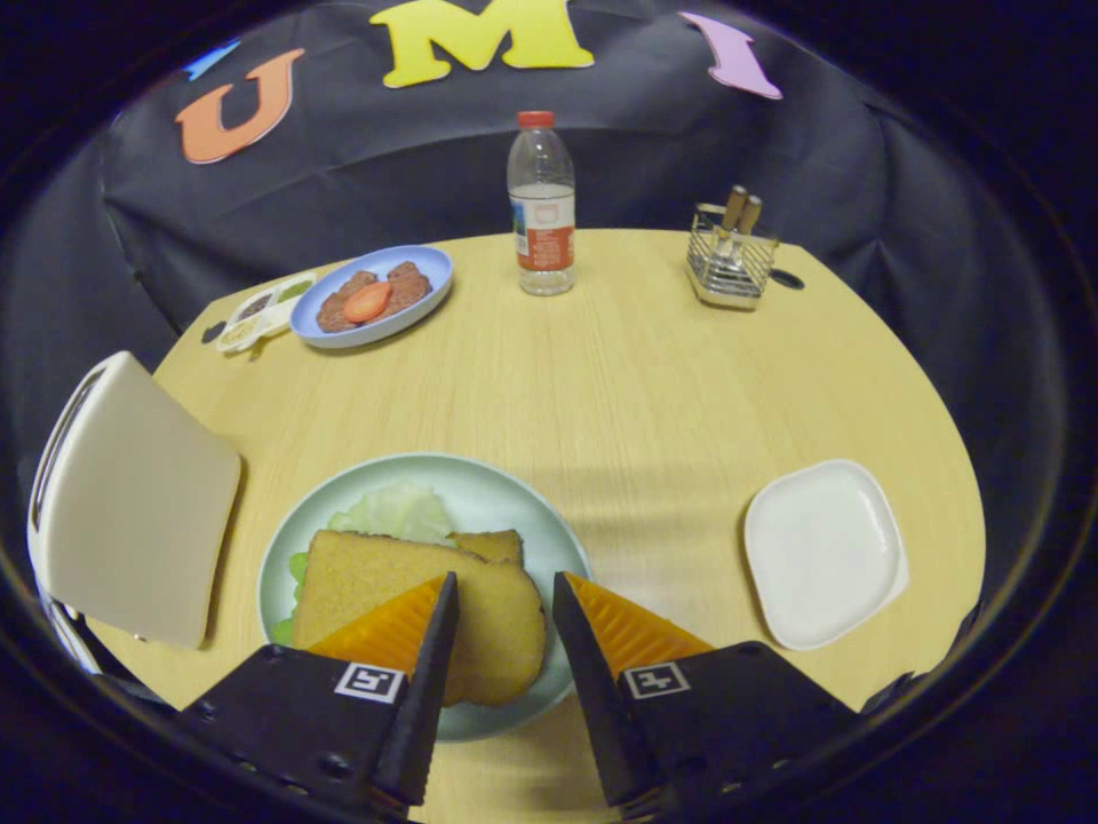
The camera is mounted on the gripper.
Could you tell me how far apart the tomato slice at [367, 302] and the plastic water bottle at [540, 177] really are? The distance is about 23.9 centimetres.
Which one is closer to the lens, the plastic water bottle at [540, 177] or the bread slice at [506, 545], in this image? The bread slice, it seems.
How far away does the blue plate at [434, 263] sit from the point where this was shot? I'd say 42.4 centimetres.
